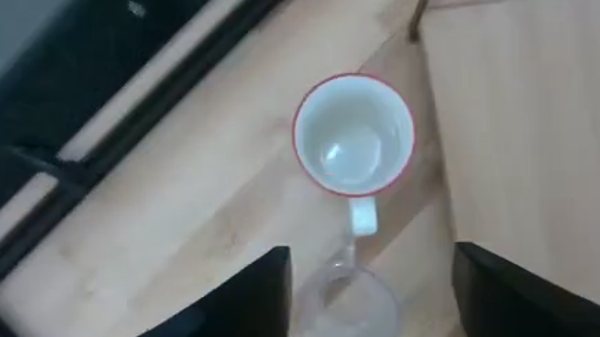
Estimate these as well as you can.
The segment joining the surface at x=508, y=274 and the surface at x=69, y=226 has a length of 0.418 meters.
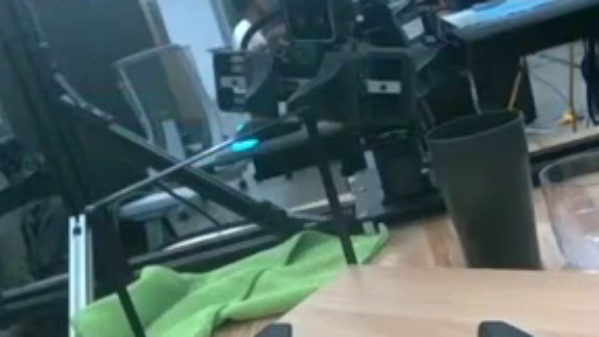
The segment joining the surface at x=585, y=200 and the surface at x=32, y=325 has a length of 0.670 meters.
